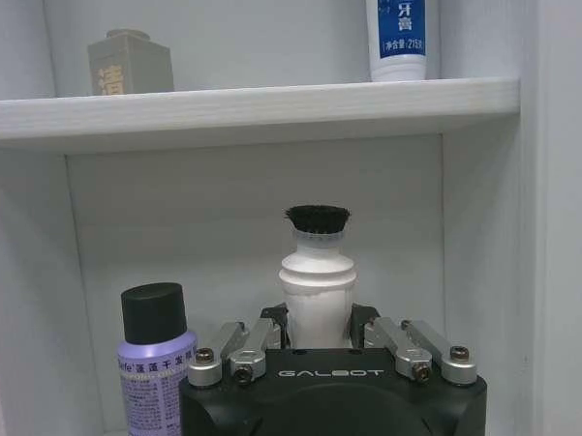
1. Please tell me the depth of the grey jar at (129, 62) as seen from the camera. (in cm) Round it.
20 cm.
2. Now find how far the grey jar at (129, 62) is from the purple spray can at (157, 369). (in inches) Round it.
6 in.
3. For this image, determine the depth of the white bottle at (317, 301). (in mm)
197 mm.
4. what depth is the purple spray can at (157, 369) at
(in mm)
203 mm.
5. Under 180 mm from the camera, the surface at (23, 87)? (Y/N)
N.
